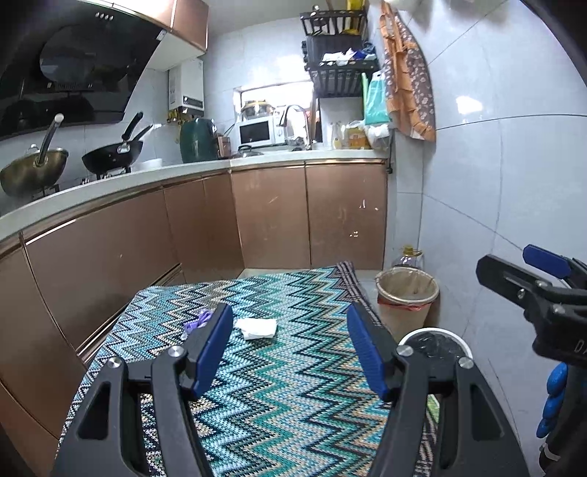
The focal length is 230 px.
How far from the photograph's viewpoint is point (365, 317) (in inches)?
3.97

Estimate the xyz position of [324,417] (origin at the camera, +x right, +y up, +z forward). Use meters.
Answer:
(0.043, -0.216, 0.223)

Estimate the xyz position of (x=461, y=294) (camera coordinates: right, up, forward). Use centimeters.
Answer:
(56.7, -15.6, 57.6)

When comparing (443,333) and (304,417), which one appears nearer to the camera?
(304,417)

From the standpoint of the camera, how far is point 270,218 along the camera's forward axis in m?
1.318

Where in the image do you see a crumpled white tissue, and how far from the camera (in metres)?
[257, 328], 0.380 metres

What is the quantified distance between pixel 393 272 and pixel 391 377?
0.955 m

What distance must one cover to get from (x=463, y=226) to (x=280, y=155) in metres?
0.966

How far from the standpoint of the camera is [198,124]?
117.8 cm

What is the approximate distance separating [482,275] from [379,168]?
1142 millimetres

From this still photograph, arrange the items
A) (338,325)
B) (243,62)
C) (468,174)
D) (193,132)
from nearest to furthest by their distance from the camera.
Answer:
1. (338,325)
2. (468,174)
3. (193,132)
4. (243,62)

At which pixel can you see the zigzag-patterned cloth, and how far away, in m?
(286, 382), 0.285 m

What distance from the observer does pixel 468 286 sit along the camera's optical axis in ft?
1.764

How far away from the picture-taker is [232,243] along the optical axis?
4.305 feet

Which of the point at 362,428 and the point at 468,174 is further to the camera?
the point at 468,174

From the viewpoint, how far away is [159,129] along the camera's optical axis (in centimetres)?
125.0

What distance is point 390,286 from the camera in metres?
0.929

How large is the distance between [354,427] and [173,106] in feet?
6.208

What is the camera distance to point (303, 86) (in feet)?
5.015

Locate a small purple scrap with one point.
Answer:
(198, 319)
